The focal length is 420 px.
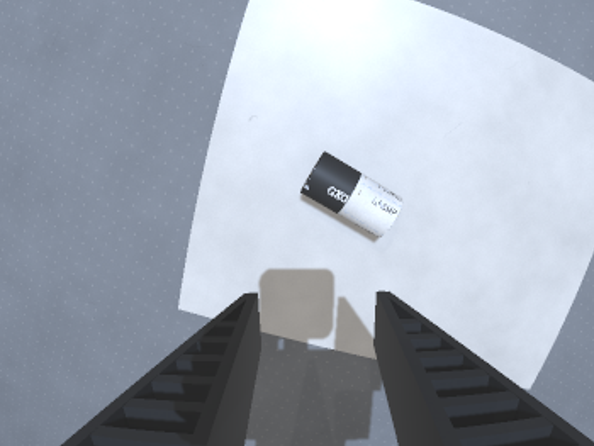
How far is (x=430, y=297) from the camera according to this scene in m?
0.248

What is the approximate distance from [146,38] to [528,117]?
9.19 inches

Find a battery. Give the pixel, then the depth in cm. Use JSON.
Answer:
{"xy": [352, 195], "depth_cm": 21.2}

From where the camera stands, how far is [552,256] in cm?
23.8

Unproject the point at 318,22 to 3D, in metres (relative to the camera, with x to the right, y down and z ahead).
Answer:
(0.011, -0.114, 0.218)

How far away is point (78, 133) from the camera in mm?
239

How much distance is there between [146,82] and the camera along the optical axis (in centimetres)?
23.1

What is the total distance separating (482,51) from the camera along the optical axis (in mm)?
215

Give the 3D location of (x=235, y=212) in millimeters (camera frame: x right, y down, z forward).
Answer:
(-36, -6, 244)

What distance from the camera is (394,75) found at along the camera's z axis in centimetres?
22.2

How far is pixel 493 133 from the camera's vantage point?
0.737 ft

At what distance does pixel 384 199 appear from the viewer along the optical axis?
0.214 meters

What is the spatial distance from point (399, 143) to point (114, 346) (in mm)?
234
